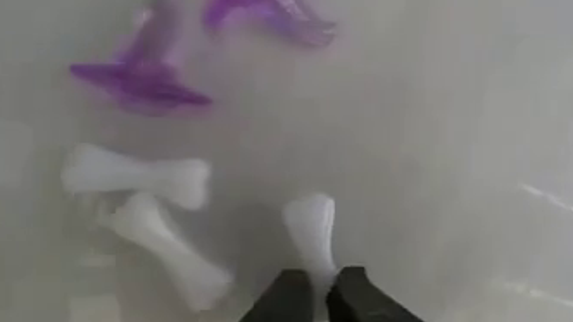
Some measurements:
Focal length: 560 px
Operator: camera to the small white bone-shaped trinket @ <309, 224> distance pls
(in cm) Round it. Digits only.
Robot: 10
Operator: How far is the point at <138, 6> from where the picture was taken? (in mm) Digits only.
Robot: 98
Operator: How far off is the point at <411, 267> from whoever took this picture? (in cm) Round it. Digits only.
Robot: 11
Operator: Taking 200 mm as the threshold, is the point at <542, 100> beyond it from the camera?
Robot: no
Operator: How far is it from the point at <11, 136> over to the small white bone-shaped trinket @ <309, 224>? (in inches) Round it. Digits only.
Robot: 2
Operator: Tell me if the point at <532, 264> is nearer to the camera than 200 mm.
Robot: yes
